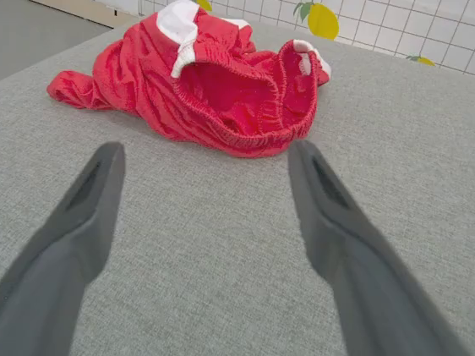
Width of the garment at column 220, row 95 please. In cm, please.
9.1 cm
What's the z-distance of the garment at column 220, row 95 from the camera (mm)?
290 mm
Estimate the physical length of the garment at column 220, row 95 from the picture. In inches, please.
6.1 in
